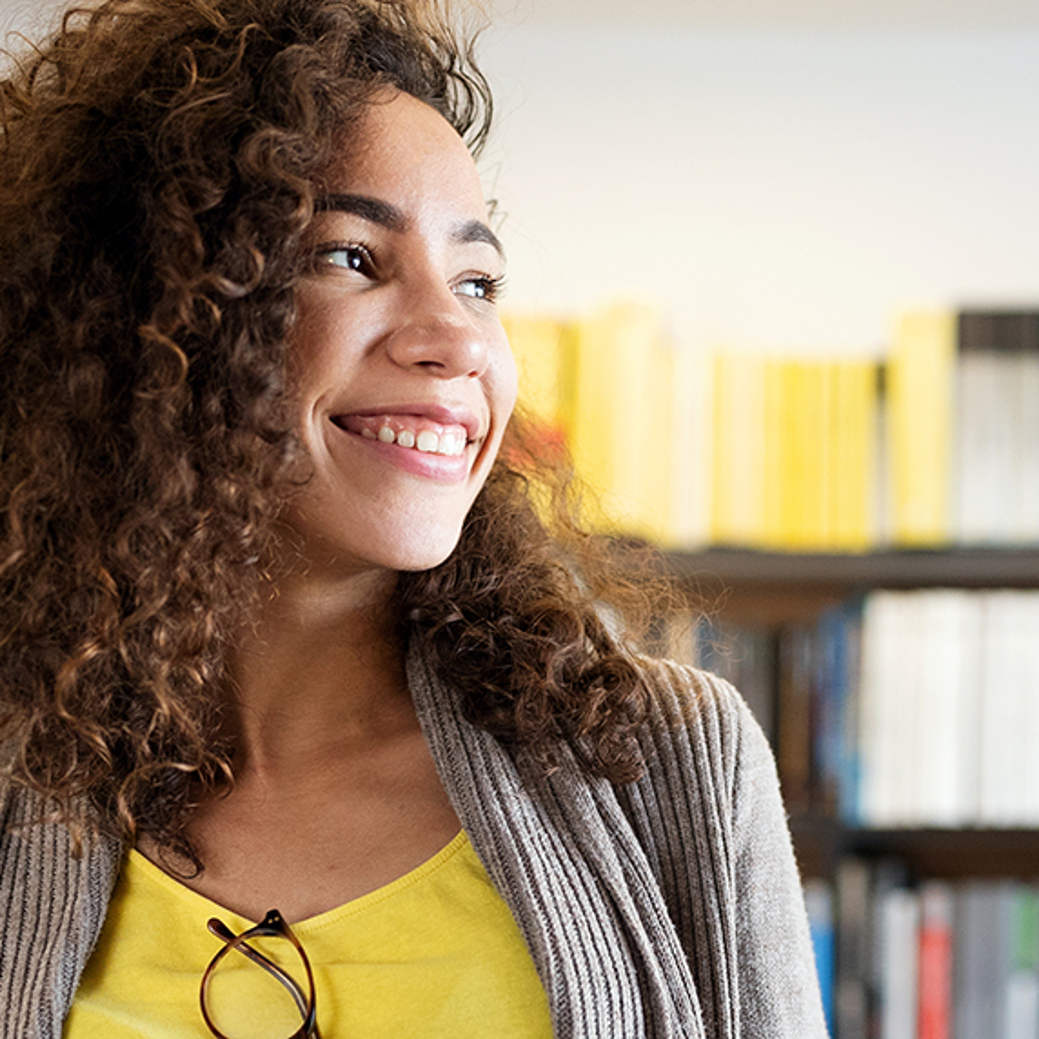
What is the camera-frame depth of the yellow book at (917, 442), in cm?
231.2
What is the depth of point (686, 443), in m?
2.324
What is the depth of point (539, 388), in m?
2.303
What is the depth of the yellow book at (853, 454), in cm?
233.2
